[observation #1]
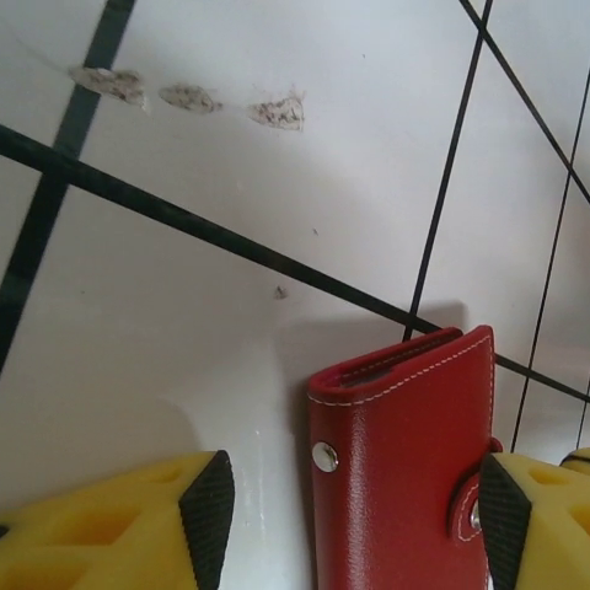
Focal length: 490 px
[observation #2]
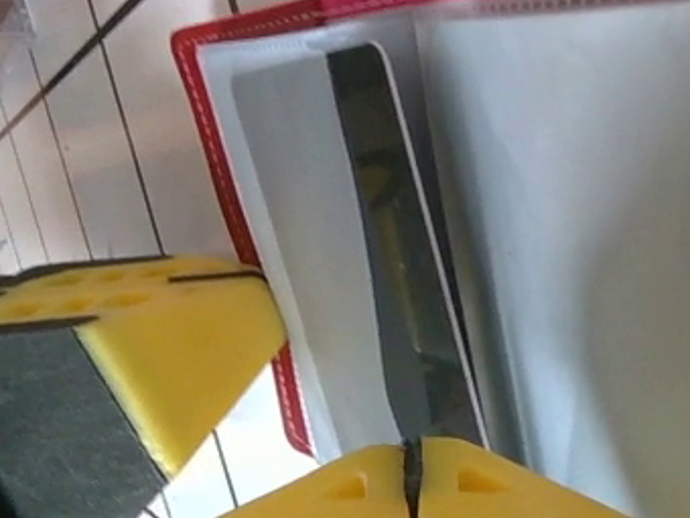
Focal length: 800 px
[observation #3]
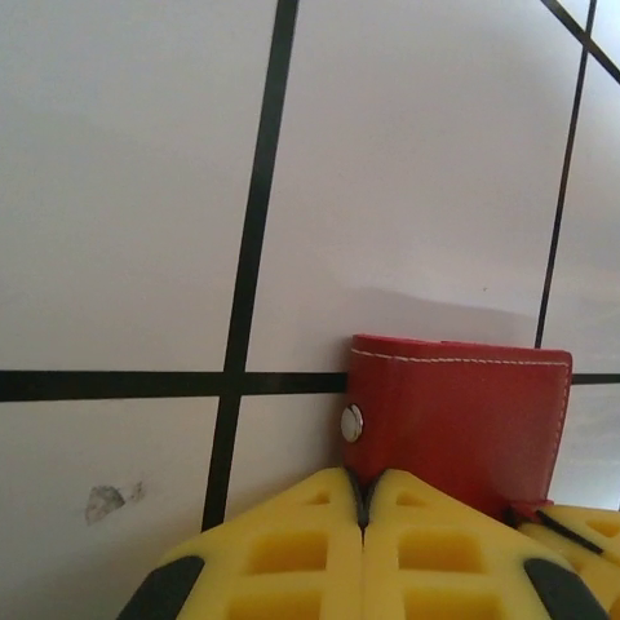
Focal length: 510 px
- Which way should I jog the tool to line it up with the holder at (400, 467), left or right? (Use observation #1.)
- It's right for the holder at (400, 467).
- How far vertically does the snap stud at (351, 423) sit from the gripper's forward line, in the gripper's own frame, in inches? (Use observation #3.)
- That's 0.5 inches up, gripper frame.
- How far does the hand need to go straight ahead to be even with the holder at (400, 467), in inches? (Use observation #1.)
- Around 0.8 inches forward.
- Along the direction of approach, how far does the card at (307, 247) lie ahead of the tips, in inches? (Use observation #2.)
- Roughly 2.3 inches.
